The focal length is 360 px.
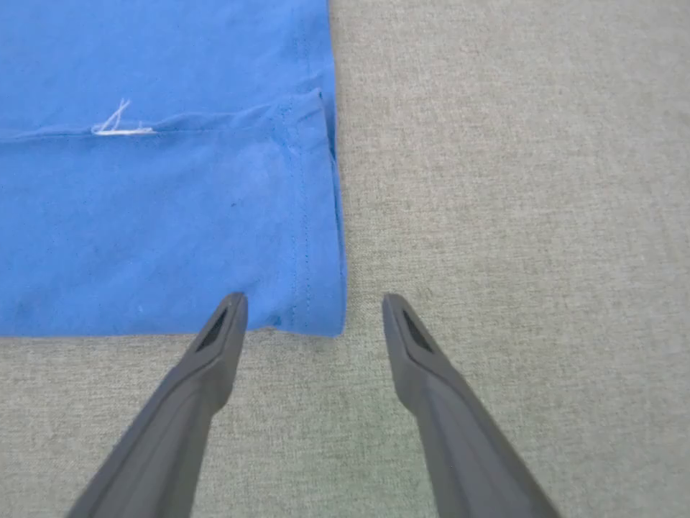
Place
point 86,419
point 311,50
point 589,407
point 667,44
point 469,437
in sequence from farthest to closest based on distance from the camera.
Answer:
1. point 667,44
2. point 311,50
3. point 589,407
4. point 86,419
5. point 469,437

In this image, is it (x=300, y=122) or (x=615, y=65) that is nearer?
(x=300, y=122)

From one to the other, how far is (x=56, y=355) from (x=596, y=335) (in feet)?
0.708

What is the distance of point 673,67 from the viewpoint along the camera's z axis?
0.203 m

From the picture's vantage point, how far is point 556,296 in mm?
153

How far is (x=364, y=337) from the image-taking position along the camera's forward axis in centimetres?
14.1

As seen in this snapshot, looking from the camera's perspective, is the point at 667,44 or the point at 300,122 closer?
the point at 300,122

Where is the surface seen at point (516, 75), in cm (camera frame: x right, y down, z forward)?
(8.7, -9.3, 18.5)

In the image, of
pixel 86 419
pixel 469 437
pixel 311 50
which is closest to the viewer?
pixel 469 437

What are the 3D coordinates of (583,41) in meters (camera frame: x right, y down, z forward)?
(0.132, -0.121, 0.201)

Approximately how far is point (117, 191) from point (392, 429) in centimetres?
14.6

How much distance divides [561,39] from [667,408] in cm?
18.8

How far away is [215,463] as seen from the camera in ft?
0.413

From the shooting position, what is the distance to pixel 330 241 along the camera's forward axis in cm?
13.7

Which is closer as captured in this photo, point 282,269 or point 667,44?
point 282,269

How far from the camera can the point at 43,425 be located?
12.1 cm

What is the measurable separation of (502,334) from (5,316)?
196 mm

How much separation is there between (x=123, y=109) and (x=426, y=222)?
147mm

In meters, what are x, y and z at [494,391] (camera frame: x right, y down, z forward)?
(0.058, 0.051, 0.142)

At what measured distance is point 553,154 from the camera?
17.1 centimetres

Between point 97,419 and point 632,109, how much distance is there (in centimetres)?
28.3

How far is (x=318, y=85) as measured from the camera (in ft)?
0.543

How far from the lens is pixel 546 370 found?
0.477 ft
